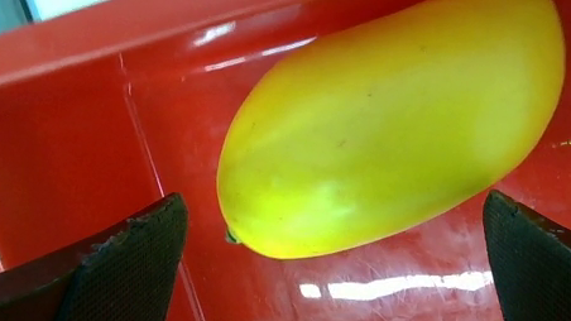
the yellow oval fruit located at (397,116) span (mm): 107
the yellow oval fruit located at (397,116) est. width (mm): 59
